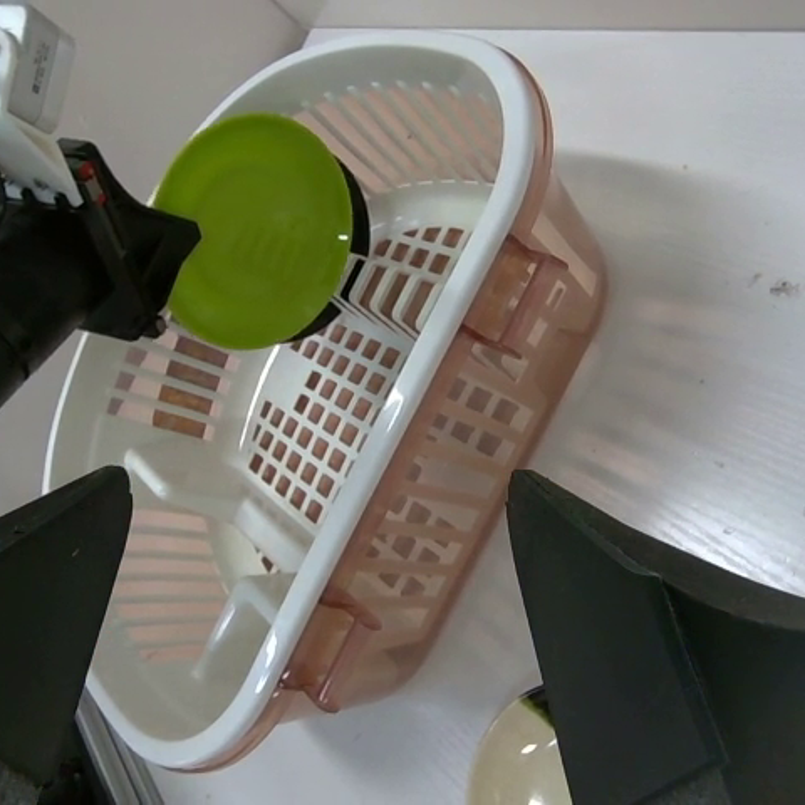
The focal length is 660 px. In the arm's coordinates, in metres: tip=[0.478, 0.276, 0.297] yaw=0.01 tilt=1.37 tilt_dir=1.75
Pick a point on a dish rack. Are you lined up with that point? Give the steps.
Dish rack: pixel (321, 477)
Where the gripper would land if lowered straight down: (678, 605)
Gap right in the image ≈ -0.235 m
Gap up in the image ≈ 0.114 m
Image right, in the arm's axes = (cos(yaw), sin(yaw)) = (cos(0.01), sin(0.01)) = (1.000, 0.010)
Image up, in the arm's axes = (-sin(yaw), cos(yaw)) = (-0.010, 1.000)
Move = gap right * image right + gap up * image up = -0.235 * (1.000, 0.010) + 0.114 * (-0.010, 1.000) = (-0.236, 0.112) m
New position = tip + move = (0.478, 0.276) + (-0.236, 0.112) = (0.242, 0.388) m
Length of the move = sqrt((-0.236)^2 + 0.112^2) = 0.261 m
Lined up (within 0.02 m)? 0.261 >= 0.02, so no
